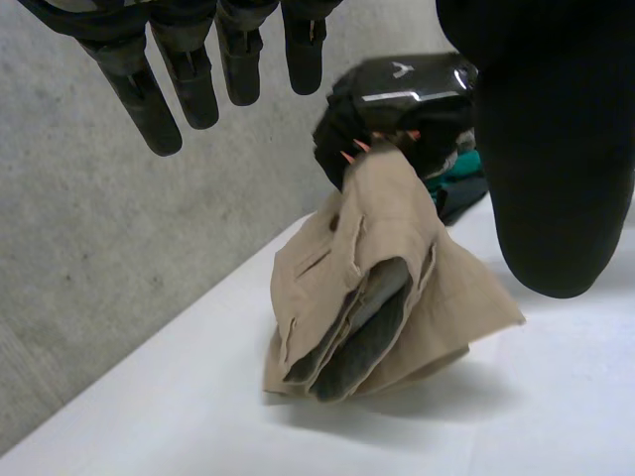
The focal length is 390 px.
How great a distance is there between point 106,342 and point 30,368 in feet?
0.329

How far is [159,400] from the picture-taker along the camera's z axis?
1.498ft

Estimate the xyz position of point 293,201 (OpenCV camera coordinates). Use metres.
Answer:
(-0.064, -0.100, 0.985)

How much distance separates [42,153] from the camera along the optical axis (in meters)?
0.552

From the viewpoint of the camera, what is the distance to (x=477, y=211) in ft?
1.987

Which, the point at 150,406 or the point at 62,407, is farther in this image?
the point at 62,407

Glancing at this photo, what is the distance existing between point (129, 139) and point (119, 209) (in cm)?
12.5

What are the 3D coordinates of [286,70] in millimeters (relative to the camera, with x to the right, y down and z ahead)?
(-84, -446, 1014)

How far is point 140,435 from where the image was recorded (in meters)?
0.406

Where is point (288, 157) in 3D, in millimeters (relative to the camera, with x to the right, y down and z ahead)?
(-77, -214, 988)

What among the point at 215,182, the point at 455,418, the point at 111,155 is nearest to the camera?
the point at 455,418

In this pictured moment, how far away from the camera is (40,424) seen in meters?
0.518

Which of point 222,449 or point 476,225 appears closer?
point 222,449

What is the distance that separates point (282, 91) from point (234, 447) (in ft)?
2.841

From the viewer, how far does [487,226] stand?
0.548 metres

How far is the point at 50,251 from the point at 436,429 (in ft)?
1.807

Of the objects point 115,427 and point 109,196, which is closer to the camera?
point 115,427

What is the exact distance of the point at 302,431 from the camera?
0.328 meters

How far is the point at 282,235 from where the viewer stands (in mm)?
914

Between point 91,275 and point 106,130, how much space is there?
0.772ft

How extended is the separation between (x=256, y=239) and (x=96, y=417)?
47.5cm

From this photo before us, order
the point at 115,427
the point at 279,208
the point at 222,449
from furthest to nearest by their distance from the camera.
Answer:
the point at 279,208 → the point at 115,427 → the point at 222,449

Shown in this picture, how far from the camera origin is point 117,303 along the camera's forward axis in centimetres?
61.5
